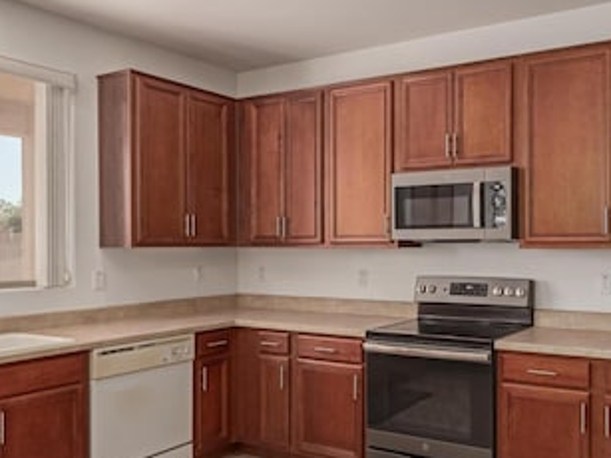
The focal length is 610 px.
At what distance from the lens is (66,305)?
3905 millimetres

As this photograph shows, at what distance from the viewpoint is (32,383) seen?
3.13m

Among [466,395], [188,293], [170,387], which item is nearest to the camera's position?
[466,395]

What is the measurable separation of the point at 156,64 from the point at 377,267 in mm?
2013

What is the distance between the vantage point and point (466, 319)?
11.7ft

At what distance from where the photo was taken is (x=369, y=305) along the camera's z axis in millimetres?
4158

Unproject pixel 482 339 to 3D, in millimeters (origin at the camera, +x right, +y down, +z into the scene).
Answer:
(902, 563, 2968)

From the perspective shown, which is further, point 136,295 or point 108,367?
point 136,295

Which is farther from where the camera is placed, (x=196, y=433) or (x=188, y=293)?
(x=188, y=293)

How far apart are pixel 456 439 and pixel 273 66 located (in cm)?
302

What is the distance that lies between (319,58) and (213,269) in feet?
5.68

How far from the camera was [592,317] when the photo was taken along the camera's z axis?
3.14 metres

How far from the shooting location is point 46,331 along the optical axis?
3764 millimetres

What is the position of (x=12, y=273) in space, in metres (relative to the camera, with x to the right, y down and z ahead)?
(-1.59, 0.26, 3.79)

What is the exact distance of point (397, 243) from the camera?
3707 millimetres

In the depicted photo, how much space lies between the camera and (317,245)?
409 cm

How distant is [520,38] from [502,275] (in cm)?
143

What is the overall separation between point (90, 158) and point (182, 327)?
1.18 m

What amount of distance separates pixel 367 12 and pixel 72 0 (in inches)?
62.4

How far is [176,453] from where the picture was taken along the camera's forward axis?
370 cm

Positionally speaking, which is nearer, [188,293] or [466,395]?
[466,395]

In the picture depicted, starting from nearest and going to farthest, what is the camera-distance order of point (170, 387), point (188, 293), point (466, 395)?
point (466, 395) < point (170, 387) < point (188, 293)

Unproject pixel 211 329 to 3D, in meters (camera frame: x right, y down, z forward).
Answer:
(-0.55, 0.62, 3.93)
